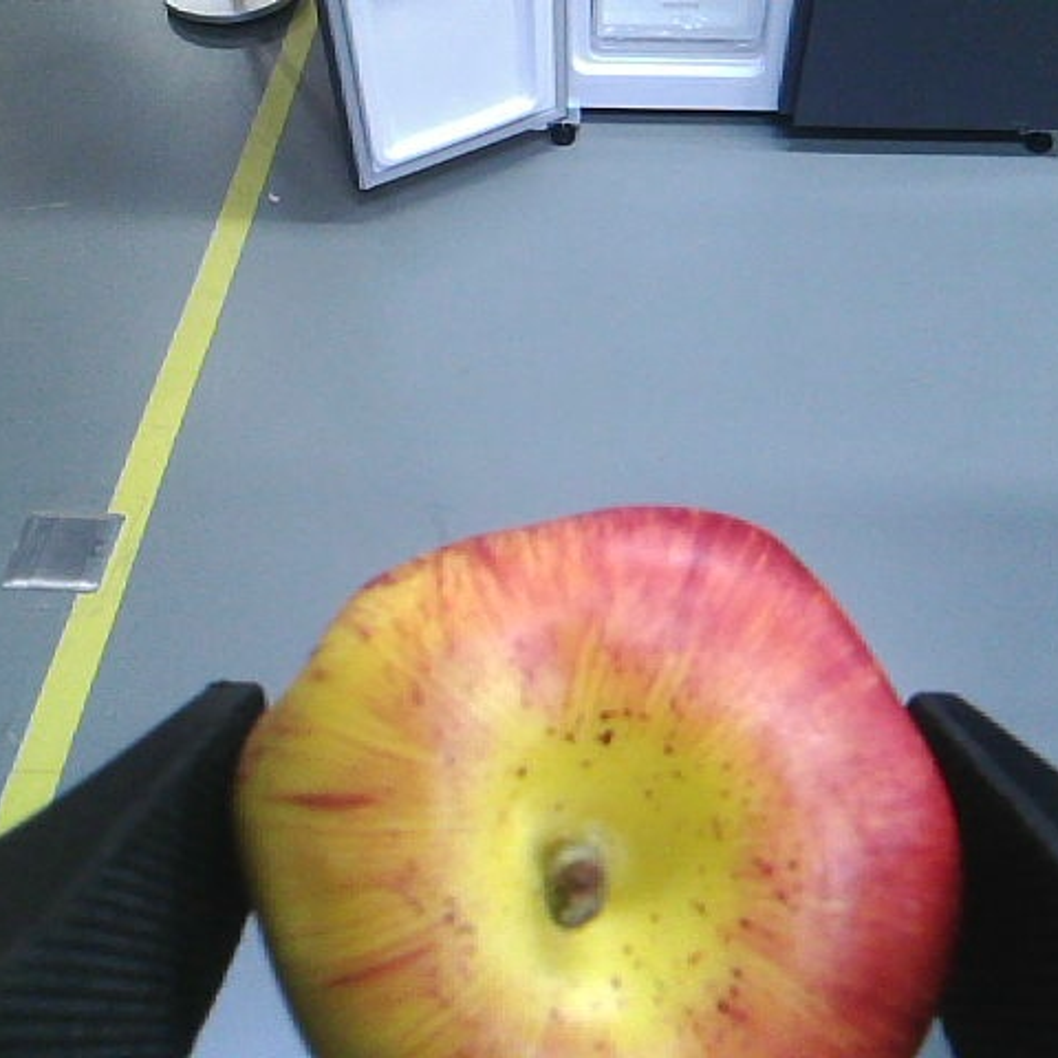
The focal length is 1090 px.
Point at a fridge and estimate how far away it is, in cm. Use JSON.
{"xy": [439, 78], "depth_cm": 165.6}
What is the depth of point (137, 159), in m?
1.856
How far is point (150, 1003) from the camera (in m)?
0.095
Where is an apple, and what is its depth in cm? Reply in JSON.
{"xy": [589, 792], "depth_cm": 10.2}
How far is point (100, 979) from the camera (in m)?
0.083
